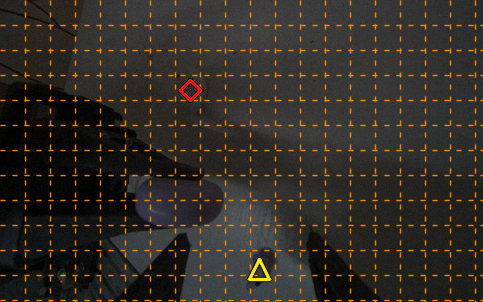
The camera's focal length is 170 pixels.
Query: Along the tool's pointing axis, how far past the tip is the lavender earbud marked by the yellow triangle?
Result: approx. 14 millimeters
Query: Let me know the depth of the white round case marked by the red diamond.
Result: approx. 173 millimeters
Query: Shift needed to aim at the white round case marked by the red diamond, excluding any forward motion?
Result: left 56 millimeters, up 58 millimeters
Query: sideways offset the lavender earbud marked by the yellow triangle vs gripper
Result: right 11 millimeters
